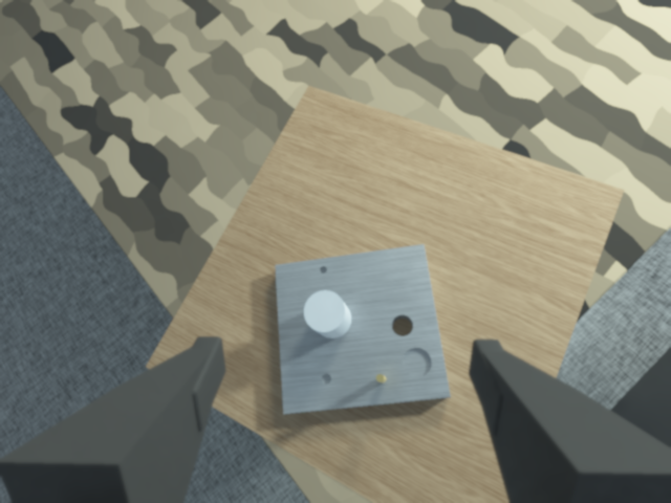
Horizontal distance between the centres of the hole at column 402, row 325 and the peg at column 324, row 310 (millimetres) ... 77
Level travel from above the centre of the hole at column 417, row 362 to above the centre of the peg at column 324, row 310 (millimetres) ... 101
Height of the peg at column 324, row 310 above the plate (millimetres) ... 54
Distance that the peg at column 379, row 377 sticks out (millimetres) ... 58
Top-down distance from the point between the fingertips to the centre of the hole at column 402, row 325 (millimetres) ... 60
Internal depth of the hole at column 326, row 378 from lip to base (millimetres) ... 5
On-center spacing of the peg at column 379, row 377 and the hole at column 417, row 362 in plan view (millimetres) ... 40
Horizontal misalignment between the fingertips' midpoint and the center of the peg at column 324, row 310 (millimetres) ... 87
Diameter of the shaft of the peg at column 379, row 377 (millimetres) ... 7
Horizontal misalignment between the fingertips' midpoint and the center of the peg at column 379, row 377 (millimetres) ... 4
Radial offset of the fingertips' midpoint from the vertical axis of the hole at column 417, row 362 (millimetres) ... 37
